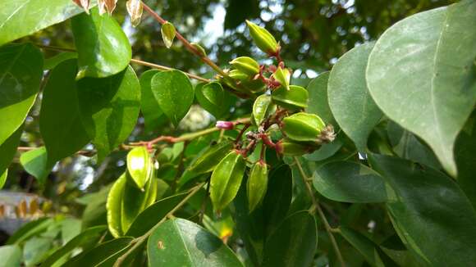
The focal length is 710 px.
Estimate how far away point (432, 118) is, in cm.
25.8
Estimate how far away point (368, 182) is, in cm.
33.6
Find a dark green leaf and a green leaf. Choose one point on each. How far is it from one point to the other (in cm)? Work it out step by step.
Dark green leaf: pixel (353, 96), depth ≈ 32.2 cm
Green leaf: pixel (427, 74), depth ≈ 27.5 cm
Offset in the image plane ≈ 2.2 cm
Depth offset = 32.2 - 27.5 = 4.7 cm
Distance = √(offset in the image plane² + depth offset²) = √(2.2² + 4.7²) = 5.2 cm
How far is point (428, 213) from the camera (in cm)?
32.2
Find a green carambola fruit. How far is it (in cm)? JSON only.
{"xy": [226, 179], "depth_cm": 33.7}
